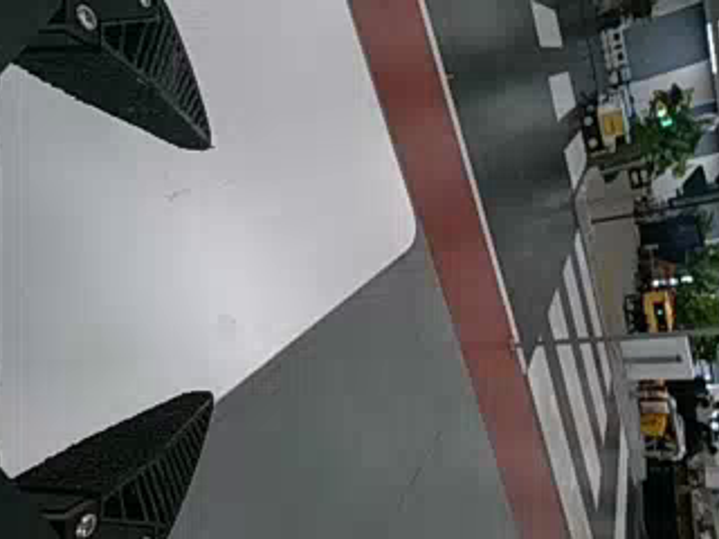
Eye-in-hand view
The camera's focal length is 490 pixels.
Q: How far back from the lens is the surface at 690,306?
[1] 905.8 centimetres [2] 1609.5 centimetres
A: [1]
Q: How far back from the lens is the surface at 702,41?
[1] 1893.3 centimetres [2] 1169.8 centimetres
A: [2]
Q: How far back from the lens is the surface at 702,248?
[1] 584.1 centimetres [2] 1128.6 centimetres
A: [2]
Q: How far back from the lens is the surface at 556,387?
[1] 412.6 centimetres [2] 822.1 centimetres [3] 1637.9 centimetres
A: [1]
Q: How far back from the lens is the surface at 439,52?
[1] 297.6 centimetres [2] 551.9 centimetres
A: [1]
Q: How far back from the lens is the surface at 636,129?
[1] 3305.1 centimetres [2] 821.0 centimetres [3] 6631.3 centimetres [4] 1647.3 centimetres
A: [2]
